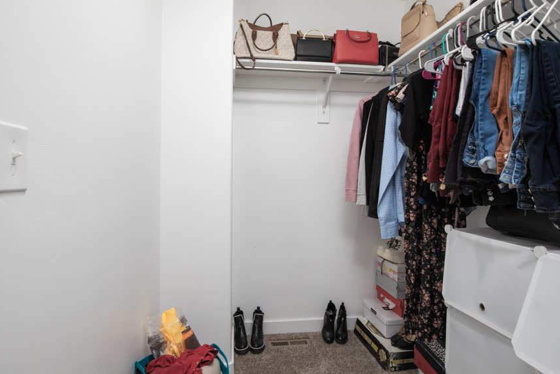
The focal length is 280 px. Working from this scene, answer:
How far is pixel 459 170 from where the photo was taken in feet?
3.57

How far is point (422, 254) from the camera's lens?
5.20ft

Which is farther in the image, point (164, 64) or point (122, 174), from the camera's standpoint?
point (164, 64)

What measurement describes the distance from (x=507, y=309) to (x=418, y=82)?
102cm

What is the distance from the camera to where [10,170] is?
49cm

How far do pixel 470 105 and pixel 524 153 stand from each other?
0.27 m

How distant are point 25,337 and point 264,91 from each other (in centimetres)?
181

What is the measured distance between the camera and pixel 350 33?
5.88ft

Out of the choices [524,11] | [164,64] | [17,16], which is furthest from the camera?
[164,64]

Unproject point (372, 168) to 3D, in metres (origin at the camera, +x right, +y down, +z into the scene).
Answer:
(0.56, -0.12, 1.74)

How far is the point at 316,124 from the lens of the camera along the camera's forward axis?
209 cm

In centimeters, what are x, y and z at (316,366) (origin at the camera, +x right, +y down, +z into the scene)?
(21, 107, 173)

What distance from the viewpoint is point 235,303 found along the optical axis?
2060 mm

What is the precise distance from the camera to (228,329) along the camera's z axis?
153 cm

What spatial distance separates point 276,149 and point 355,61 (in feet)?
2.54

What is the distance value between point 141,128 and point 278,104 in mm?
1125

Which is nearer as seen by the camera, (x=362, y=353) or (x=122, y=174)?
(x=122, y=174)

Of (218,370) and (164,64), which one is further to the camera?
(164,64)

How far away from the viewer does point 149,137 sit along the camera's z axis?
1.23 metres

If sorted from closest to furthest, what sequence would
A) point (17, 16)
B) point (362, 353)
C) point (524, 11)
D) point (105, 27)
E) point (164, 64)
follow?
point (17, 16)
point (105, 27)
point (524, 11)
point (164, 64)
point (362, 353)

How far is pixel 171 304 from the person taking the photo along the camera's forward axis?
4.81 ft

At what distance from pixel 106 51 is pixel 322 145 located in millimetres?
1533

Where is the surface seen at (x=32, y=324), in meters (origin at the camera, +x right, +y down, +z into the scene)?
(-0.52, 0.29, 0.57)
